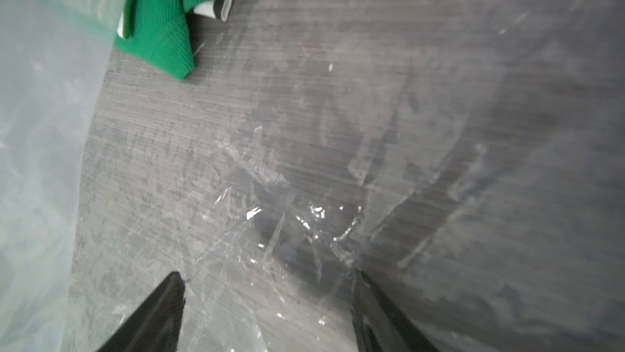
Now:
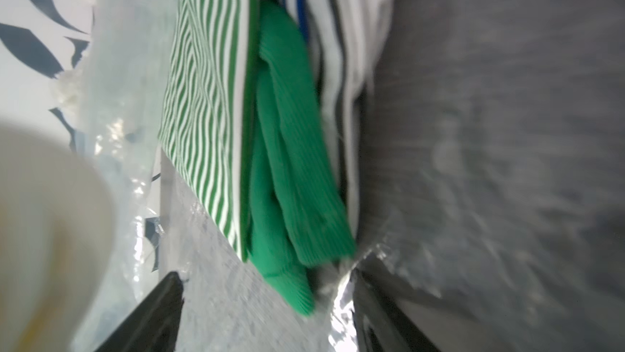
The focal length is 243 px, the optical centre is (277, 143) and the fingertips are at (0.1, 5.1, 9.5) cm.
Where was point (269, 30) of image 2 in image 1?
out of view
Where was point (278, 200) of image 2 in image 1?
out of view
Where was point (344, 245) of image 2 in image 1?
out of view
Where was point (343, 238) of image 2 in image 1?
out of view
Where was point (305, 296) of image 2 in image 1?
[186, 56]
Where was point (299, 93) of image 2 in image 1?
out of view
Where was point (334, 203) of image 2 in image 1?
out of view
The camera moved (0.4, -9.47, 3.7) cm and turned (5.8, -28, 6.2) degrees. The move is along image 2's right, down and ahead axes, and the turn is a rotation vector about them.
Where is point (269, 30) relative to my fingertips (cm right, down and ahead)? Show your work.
In image 1: out of view, so can't triangulate
Depth by eye: about 8.7 cm
Right of the camera: about -0.3 cm
Down from the camera: about -3.7 cm
From the fingertips = (right, down, depth) - fingertips = (-0.3, -3.7, 8.7) - (0.1, 5.1, 9.5) = (-0.4, -8.8, -0.8) cm
If I closed now, would that point be between the fingertips? no
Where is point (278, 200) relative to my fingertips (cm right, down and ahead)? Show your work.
In image 1: out of view, so can't triangulate
Depth by eye: about 9.4 cm
Right of the camera = (x - centre x) * depth / focal length = (278 - 277) * 9.4 / 243 = 0.0 cm
Down from the camera = (y - centre y) * depth / focal length = (200 - 143) * 9.4 / 243 = 2.2 cm
From the fingertips = (right, down, depth) - fingertips = (0.0, 2.2, 9.4) - (0.1, 5.1, 9.5) = (-0.1, -2.9, -0.1) cm
If I closed now, would that point be between the fingertips? no
